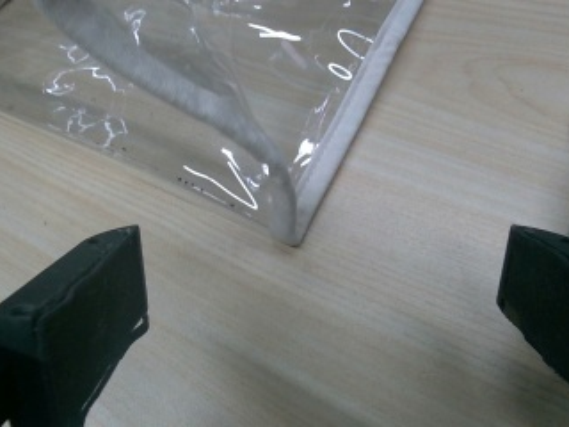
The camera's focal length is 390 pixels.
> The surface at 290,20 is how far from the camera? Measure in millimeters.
Depth: 194 millimeters.
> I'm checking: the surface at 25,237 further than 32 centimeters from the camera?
no
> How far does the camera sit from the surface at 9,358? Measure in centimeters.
Looks like 5.6 centimeters.
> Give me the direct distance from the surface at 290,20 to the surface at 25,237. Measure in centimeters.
Just about 15.5 centimeters.
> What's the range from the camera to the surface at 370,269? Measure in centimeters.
12.7 centimeters or so.
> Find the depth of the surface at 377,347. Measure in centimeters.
Maybe 11.5 centimeters.
